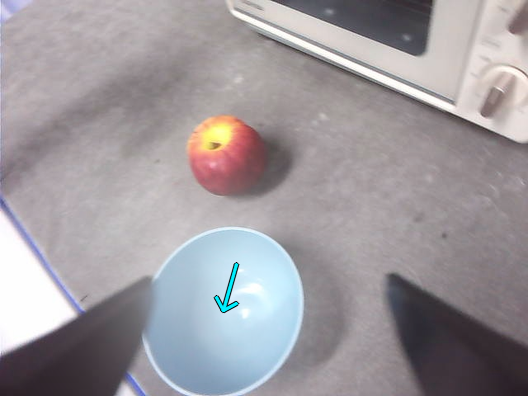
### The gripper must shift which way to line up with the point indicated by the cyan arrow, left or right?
I'm going with left.

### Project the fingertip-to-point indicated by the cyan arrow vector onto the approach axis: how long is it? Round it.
About 16 centimeters, forward only.

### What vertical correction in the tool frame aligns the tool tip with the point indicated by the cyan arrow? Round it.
A correction of 13 centimeters down.

